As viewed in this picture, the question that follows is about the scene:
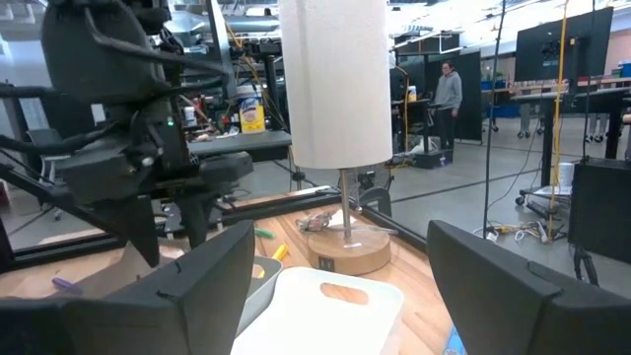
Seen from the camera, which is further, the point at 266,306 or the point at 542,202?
the point at 542,202

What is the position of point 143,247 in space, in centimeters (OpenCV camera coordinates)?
(-16.9, 6.7, 31.7)

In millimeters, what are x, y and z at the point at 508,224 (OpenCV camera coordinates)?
(1657, 373, 2670)

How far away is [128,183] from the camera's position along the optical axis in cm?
23.8

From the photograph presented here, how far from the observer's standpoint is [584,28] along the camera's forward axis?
2.27m

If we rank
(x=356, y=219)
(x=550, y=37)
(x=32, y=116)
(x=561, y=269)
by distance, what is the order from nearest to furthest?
(x=356, y=219) → (x=561, y=269) → (x=550, y=37) → (x=32, y=116)

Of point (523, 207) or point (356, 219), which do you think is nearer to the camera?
point (356, 219)

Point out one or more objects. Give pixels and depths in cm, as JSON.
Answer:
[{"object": "person", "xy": [449, 94], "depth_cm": 459.1}]

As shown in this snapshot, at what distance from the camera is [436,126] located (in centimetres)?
499.9

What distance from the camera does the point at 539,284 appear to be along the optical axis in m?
0.06

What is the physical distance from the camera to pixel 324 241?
543mm

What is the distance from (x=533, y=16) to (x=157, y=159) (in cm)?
549.7

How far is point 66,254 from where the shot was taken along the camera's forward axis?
2.162 feet

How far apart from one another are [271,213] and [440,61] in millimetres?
5013

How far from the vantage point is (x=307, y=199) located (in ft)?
2.81

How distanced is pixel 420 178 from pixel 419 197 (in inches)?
32.03

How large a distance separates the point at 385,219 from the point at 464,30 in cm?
531.2

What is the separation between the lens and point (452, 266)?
0.296ft
